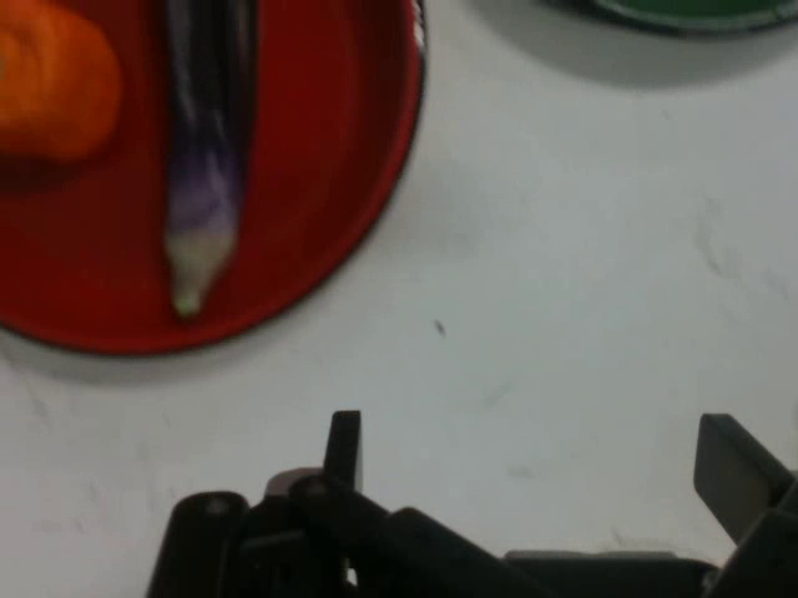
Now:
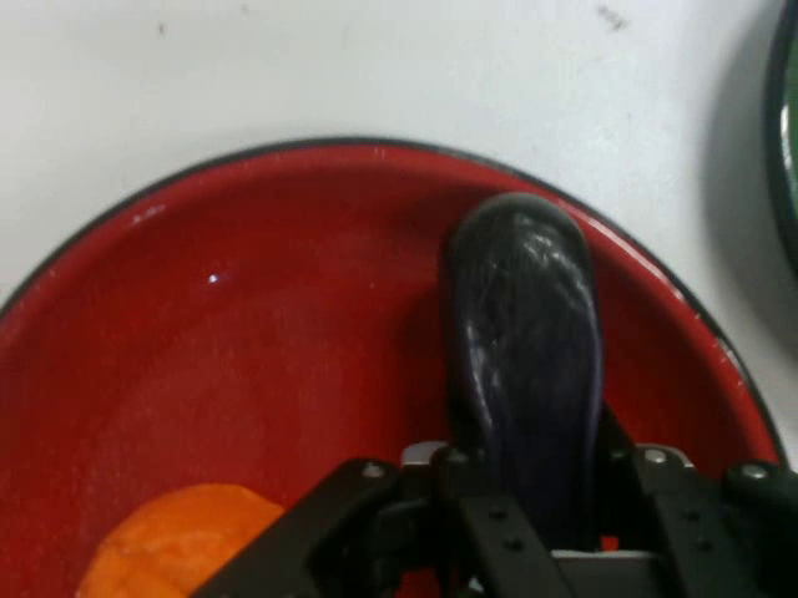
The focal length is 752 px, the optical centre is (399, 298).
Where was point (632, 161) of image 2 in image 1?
out of view
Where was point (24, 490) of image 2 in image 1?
out of view
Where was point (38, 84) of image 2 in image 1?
out of view
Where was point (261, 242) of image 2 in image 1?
out of view
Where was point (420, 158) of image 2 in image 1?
out of view
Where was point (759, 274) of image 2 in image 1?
out of view
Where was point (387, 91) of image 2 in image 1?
out of view
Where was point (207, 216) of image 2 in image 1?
out of view
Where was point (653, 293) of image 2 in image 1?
out of view
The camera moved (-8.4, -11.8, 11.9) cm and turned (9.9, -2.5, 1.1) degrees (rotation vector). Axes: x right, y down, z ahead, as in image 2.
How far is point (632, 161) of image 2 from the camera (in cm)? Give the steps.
In image 1: out of view, so can't triangulate
Depth by eye ≈ 25.4 cm
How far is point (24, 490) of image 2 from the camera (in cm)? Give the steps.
In image 1: out of view, so can't triangulate
Depth by eye ≈ 24.1 cm
